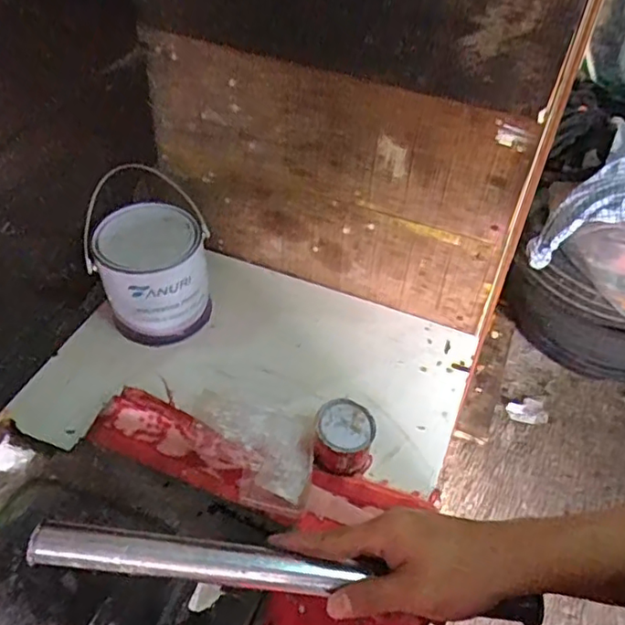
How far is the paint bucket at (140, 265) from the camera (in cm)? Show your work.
Edges: (144, 164), (145, 345)
True span: about 25.8 cm
Span in pixels = sqrt((145 - 144)^2 + (345 - 164)^2) = 181 px
Focal length: about 590 px
Distance from the camera = focal length * true span / span in pixels = 590 * 25.8 / 181 = 84.1 cm
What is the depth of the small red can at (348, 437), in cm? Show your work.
Edges: (344, 398), (344, 475)
True span: about 9.6 cm
Span in pixels = 475 - 398 = 77 px
Distance from the camera = focal length * true span / span in pixels = 590 * 9.6 / 77 = 73.6 cm
